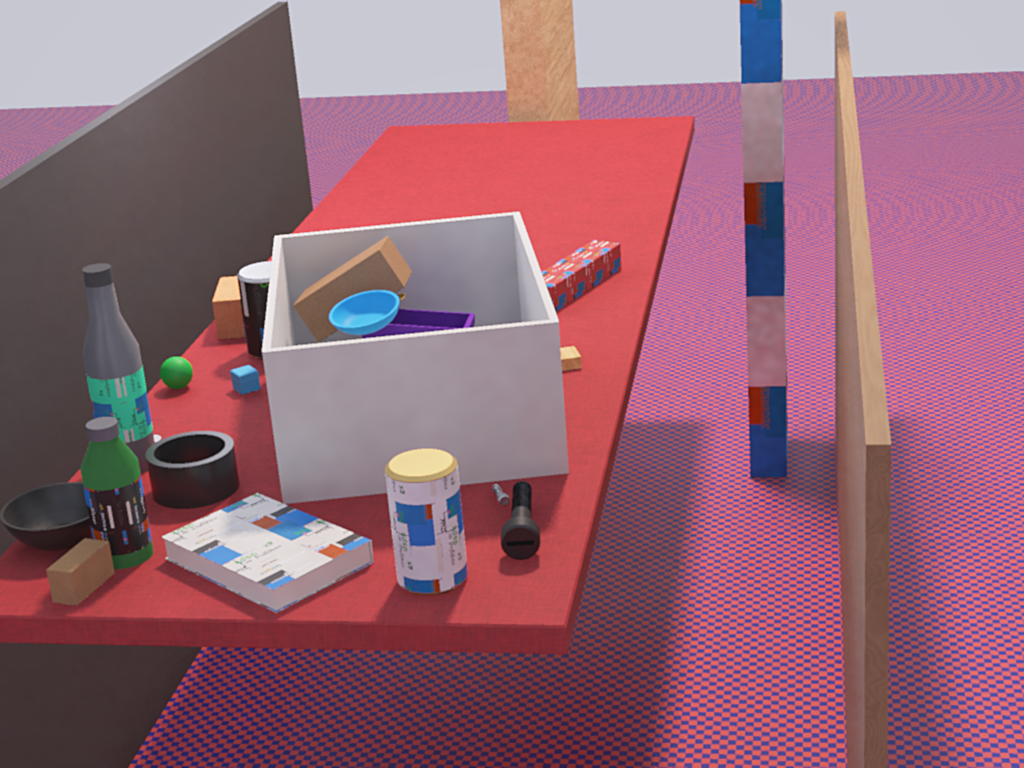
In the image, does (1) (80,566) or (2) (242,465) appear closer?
(1) (80,566)

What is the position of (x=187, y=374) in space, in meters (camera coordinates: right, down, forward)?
(-0.396, -0.012, 2.084)

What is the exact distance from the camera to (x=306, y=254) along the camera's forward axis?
208.7 centimetres

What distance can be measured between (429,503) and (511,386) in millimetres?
253

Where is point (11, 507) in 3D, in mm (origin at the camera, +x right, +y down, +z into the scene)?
(-509, 126, 1738)

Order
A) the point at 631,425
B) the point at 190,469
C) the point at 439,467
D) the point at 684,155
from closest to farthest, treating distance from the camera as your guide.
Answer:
the point at 439,467 < the point at 190,469 < the point at 684,155 < the point at 631,425

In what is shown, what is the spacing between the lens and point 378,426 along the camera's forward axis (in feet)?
5.759

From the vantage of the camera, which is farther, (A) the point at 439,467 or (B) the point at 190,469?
(B) the point at 190,469

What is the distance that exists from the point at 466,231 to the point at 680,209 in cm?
279.8

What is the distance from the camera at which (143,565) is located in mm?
1672

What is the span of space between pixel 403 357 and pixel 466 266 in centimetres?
40.4

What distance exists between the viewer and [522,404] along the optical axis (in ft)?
5.780

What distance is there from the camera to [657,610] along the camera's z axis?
2771 millimetres

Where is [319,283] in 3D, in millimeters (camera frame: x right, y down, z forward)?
(-228, -119, 2028)

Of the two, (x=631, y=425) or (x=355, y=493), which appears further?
(x=631, y=425)

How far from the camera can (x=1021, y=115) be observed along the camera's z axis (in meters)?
5.510

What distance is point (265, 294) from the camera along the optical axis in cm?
213.1

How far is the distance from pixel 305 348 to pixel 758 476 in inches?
64.26

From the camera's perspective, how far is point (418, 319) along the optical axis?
2043mm

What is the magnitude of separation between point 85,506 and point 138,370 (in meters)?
0.166

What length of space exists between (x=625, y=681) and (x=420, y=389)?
0.985 m

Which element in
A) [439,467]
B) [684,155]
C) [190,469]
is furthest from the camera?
[684,155]

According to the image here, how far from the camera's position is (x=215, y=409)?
2.031 m
